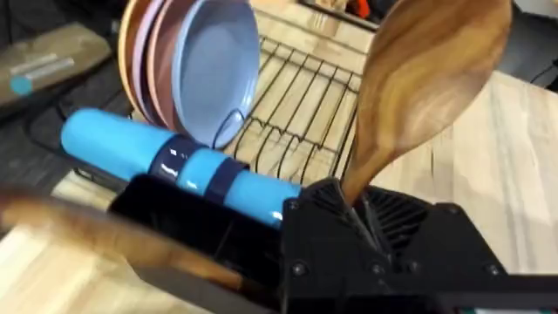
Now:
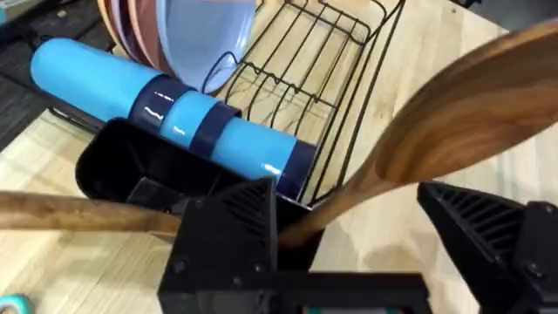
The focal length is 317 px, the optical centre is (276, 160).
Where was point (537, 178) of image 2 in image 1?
[547, 210]
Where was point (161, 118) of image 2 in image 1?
[176, 173]
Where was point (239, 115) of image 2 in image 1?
[247, 168]
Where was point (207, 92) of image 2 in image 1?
[217, 146]
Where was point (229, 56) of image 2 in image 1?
[236, 112]
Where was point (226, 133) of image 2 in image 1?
[236, 185]
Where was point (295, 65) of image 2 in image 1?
[297, 117]
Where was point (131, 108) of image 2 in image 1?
[150, 166]
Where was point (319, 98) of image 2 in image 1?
[322, 146]
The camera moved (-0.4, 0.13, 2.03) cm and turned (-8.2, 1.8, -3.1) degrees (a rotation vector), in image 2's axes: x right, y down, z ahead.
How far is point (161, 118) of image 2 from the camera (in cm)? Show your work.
Match in image 1: (176, 173)
Lens distortion: small
Without the rotation = (176, 173) rotated by (8.2, -1.8, 3.1) degrees = (165, 122)
Shift in x = 165 - 161 = 4 px, too small to triangulate
Estimated depth ≈ 25.9 cm
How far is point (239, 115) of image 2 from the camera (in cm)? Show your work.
Match in image 1: (247, 168)
Lens distortion: small
Without the rotation = (247, 168) rotated by (8.2, -1.8, 3.1) degrees = (238, 121)
Shift in y = 121 - 115 = 6 px, too small to triangulate
Estimated depth ≈ 29.9 cm
